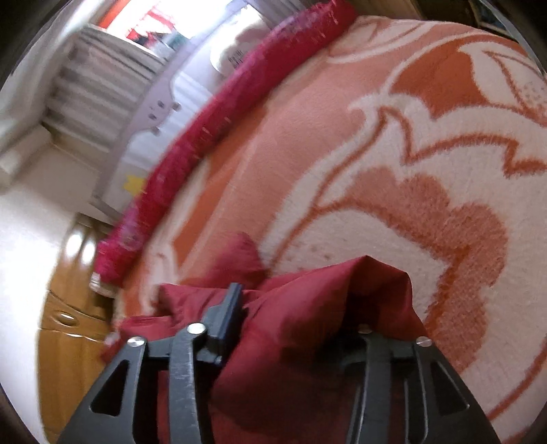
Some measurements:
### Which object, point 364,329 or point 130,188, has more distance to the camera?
Point 130,188 is the more distant one.

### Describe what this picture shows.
A dark two-fingered gripper is over a bunched-up dark red cloth, with an orange and pale patterned fabric spread out beside it.

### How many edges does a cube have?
12 edges

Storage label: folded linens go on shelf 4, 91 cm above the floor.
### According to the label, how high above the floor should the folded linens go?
91 cm

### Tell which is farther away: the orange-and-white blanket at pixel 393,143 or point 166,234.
Probably point 166,234.

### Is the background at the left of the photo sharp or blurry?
The background at the left is blurry.

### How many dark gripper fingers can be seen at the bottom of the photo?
Two

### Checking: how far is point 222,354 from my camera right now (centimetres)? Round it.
7 centimeters or so.

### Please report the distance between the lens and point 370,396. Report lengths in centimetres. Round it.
It's 4 centimeters away.

